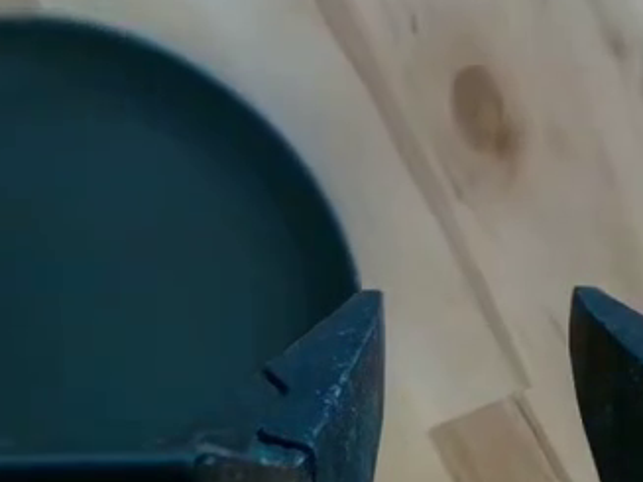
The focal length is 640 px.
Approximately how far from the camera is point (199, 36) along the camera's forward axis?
216mm

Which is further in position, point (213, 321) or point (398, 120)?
point (213, 321)

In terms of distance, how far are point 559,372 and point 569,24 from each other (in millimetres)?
124

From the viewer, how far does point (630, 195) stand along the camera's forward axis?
8.11 inches

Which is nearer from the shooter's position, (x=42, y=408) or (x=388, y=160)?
(x=388, y=160)

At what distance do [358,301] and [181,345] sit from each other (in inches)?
6.16

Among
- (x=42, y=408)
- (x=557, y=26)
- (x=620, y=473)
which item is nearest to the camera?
(x=620, y=473)

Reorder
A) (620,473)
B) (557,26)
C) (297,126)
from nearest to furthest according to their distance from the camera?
(620,473) → (557,26) → (297,126)

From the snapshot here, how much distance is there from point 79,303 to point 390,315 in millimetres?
111

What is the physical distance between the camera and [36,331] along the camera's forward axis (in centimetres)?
25.1

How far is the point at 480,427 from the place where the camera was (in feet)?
0.785

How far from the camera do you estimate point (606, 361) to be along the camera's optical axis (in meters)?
0.084

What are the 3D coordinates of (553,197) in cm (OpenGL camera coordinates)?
(8.0, 1.5, -21.1)

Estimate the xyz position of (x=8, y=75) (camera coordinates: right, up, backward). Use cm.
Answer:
(-9.8, 5.3, -21.7)

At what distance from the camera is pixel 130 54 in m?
0.206

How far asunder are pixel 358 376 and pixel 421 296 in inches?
6.06

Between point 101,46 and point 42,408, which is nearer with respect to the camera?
point 101,46

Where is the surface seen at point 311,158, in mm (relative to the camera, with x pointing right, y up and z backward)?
(-3, 28, -221)

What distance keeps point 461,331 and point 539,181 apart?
61 mm

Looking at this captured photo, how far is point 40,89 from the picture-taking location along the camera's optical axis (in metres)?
0.220

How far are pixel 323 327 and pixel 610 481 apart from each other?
0.148 feet

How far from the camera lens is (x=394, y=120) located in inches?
8.38

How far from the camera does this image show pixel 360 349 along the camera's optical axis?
81mm
